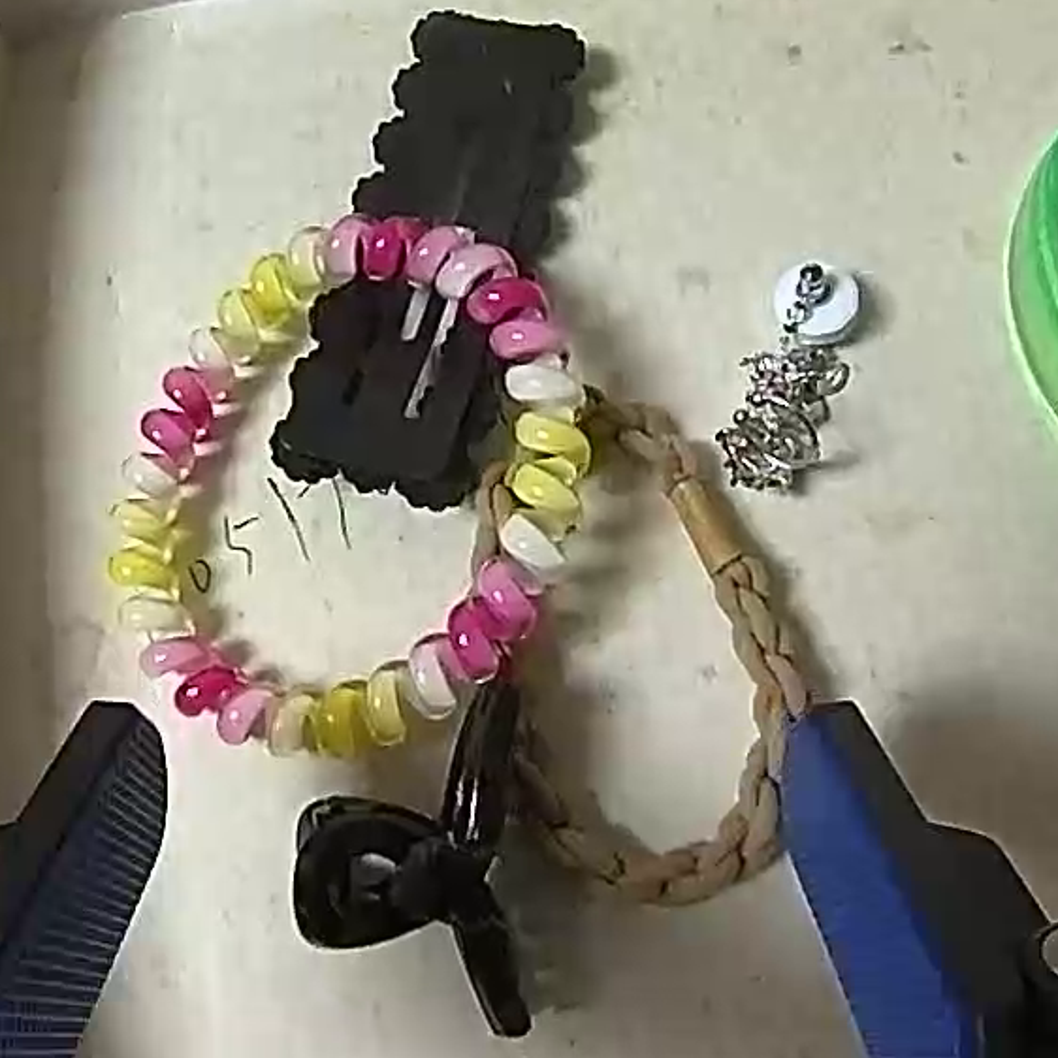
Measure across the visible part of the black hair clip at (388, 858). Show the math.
True size ≈ 2.3 cm
Edge pixels: (294, 862), (496, 855)
Size in the image = √((496 − 294)² + (862 − 855)²) = 202 px
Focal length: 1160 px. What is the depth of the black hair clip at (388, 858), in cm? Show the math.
Depth = focal length × true size ÷ size in the image = 1160 × 2.3 ÷ 202 = 13.2 cm
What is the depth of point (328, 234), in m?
0.158
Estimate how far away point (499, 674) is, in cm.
14.0
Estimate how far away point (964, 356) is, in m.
0.161
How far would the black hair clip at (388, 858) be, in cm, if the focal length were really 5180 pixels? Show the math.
Depth = focal length × true size ÷ size in the image = 5180 × 2.3 ÷ 202 = 59.0 cm
